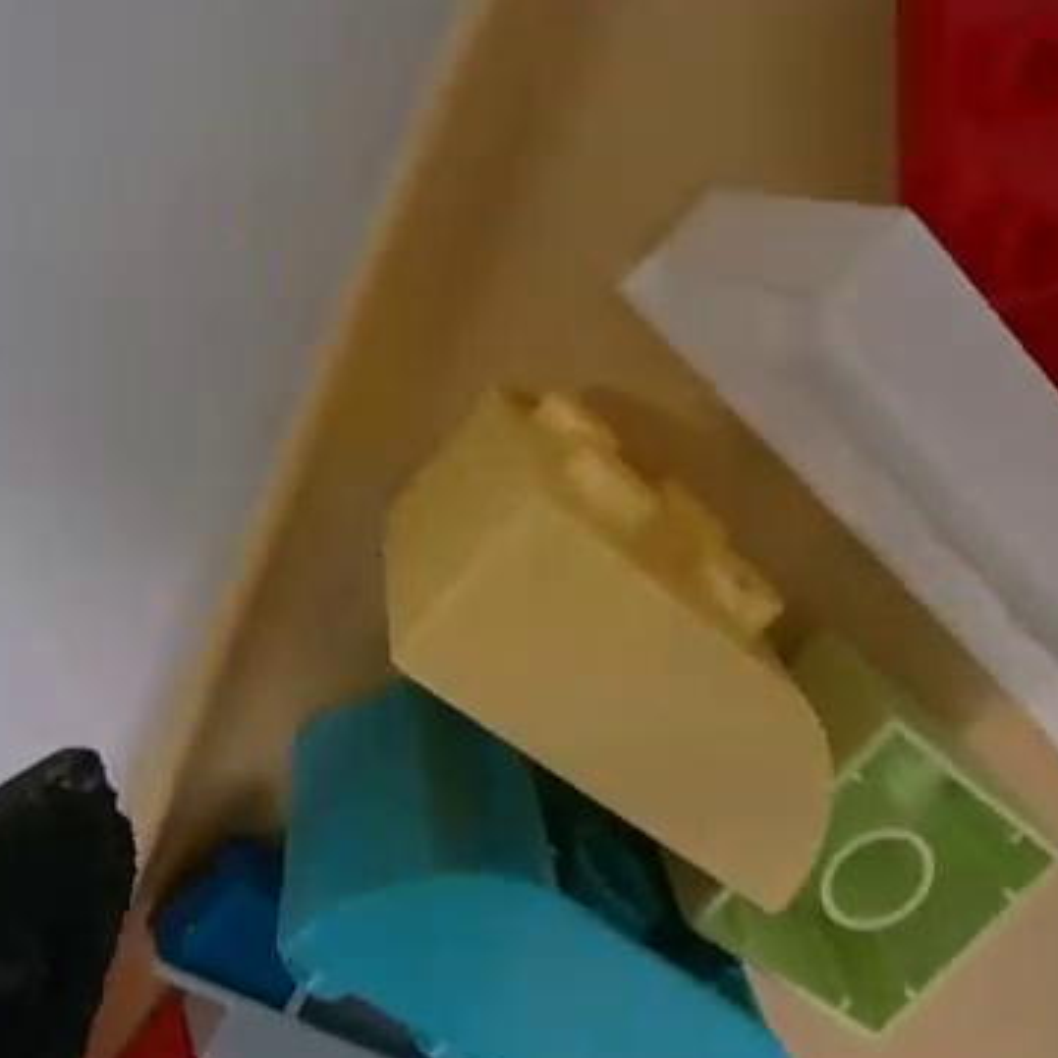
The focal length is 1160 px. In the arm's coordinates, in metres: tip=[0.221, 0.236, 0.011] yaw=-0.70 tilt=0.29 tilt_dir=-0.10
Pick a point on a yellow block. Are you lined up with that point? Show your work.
Yellow block: at (605, 658)
Spot straight below the gripper: (581, 759)
Error right in the image: about 0.002 m
Error up in the image: about 0.010 m
Image right, in the arm's axes = (cos(yaw), sin(yaw)) = (cos(-0.70), sin(-0.70)) = (0.765, -0.644)
Image up, in the arm's axes = (-sin(yaw), cos(yaw)) = (0.644, 0.765)
Move = error right * image right + error up * image up = 0.002 * (0.765, -0.644) + 0.010 * (0.644, 0.765) = (0.008, 0.006) m
Target = tip + move = (0.221, 0.236) + (0.008, 0.006) = (0.229, 0.242) m
Length of the move = sqrt(0.008^2 + 0.006^2) = 0.010 m
Lined up (within 0.02 m)? 0.010 < 0.02, so yes
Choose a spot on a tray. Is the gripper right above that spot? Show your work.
Tray: at (755, 13)
Spot straight below the gripper: (581, 759)
Error right in the image: about 0.026 m
Error up in the image: about 0.064 m
Image right, in the arm's axes = (cos(yaw), sin(yaw)) = (cos(-0.70), sin(-0.70)) = (0.765, -0.644)
Image up, in the arm's axes = (-sin(yaw), cos(yaw)) = (0.644, 0.765)
Move = error right * image right + error up * image up = 0.026 * (0.765, -0.644) + 0.064 * (0.644, 0.765) = (0.061, 0.032) m
Target = tip + move = (0.221, 0.236) + (0.061, 0.032) = (0.282, 0.268) m
Length of the move = sqrt(0.061^2 + 0.032^2) = 0.069 m
Lined up (within 0.02 m)? 0.069 >= 0.02, so no
